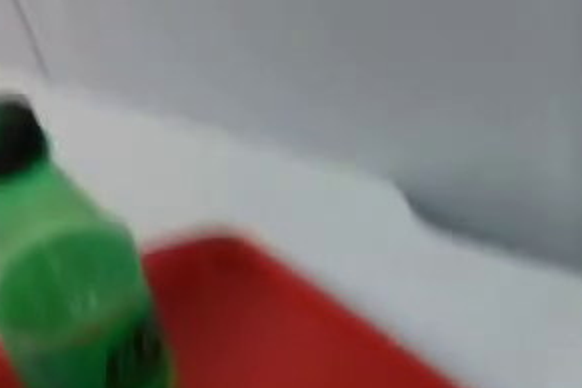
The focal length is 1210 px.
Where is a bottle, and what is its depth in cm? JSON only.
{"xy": [71, 315], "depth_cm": 46.1}
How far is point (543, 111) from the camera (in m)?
0.64
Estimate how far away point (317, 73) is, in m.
0.70
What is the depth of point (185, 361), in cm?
65.0
